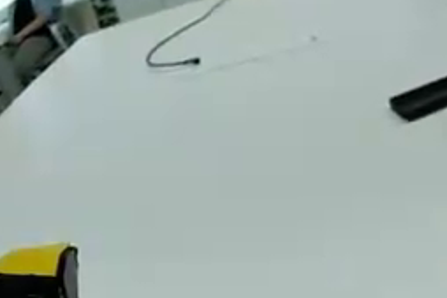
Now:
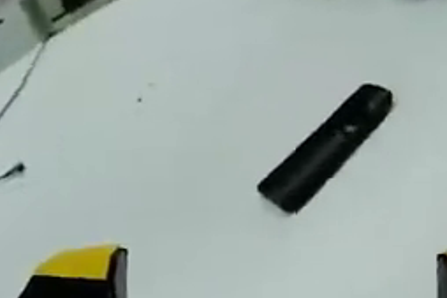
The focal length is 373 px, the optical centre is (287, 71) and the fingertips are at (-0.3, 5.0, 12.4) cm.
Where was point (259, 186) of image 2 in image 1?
[391, 99]
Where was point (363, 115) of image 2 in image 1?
out of view
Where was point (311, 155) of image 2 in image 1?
[436, 91]
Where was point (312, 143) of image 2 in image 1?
[439, 84]
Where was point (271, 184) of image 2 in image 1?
[400, 101]
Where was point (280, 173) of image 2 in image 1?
[409, 96]
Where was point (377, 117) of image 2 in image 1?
out of view
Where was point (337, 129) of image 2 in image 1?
out of view
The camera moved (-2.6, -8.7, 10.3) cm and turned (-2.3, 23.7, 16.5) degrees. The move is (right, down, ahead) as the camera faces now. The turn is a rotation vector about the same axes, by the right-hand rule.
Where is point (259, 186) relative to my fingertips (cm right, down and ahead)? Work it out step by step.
Match in image 1: (391, 99)
Lens distortion: small
Corrected for the turn = (391, 99) rotated by (2.3, -23.7, -16.5) degrees = (237, 76)
Shift in y = 76 − 186 = -110 px
Pixels from centre = 76 − 71 = 5 px
Depth = (focal length × move down − pixels from centre × move ahead) / shift = (373 × (-8.7) − 5 × 10.3) / (-110) = (-3245.1 − 51.5) / (-110) = -3296.6 / (-110) = 30.0 cm
Right of the camera ≈ -2.3 cm
Down from the camera ≈ 9.5 cm
Offset = (right, down, depth) − fingertips = (-2.3, 9.5, 30.0) − (-0.3, 5.0, 12.4) = (-2.0, 4.5, 17.6) cm
Between the fingers? no
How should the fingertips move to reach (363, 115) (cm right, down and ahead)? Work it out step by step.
Match in image 1: out of view, so can't triangulate
Depth ≈ 33.0 cm
Right of the camera ≈ 6.9 cm
Down from the camera ≈ 4.0 cm
Offset = (right, down, depth) − fingertips = (6.9, 4.0, 33.0) − (-0.3, 5.0, 12.4) = (7.2, -1.0, 20.6) cm
Between the fingers? no
